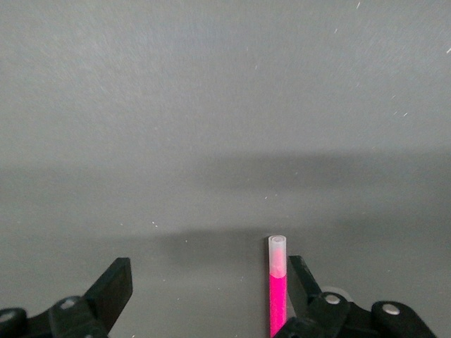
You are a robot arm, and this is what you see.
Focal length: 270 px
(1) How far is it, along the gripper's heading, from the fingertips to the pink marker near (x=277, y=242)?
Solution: 6.9 cm
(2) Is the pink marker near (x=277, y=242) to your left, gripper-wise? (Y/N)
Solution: N
